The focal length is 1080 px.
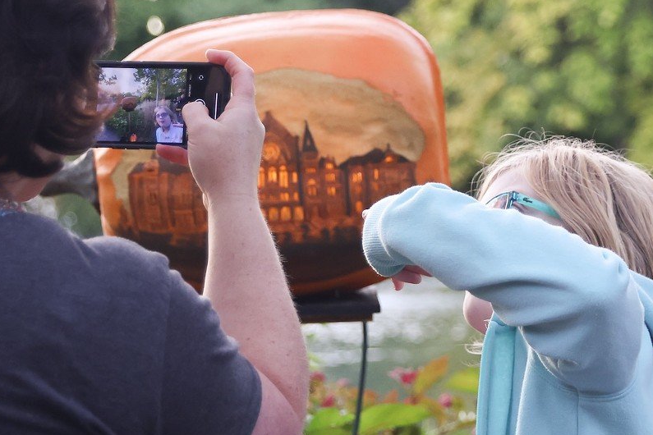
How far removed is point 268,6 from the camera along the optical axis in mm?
18799

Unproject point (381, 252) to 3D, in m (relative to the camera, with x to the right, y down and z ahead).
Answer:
(0.08, 0.05, 1.53)

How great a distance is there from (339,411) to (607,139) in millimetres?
14668

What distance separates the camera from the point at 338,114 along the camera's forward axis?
8.00 feet

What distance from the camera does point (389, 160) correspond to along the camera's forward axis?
2.45 m

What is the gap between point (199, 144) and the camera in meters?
1.27

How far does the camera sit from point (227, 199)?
4.13 feet

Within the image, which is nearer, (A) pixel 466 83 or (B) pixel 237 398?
(B) pixel 237 398

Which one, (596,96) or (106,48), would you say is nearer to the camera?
(106,48)

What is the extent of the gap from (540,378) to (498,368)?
0.31ft

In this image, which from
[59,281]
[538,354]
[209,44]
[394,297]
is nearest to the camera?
[59,281]

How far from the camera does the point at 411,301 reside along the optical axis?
13373mm

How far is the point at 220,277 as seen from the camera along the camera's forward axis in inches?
47.8

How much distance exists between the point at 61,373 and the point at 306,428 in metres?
1.96

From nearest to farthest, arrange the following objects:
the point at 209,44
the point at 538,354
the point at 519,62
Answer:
the point at 538,354, the point at 209,44, the point at 519,62

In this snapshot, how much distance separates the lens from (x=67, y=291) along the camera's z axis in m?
1.02

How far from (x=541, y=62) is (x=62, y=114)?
622 inches

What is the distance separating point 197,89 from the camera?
1.44 metres

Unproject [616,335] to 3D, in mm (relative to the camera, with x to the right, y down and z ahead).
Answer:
(362, 147, 1383)

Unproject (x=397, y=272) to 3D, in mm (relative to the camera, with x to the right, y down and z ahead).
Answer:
(106, 81, 1626)

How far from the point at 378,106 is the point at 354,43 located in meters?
0.16

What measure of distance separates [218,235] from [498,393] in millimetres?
573

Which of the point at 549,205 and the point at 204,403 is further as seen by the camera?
the point at 549,205
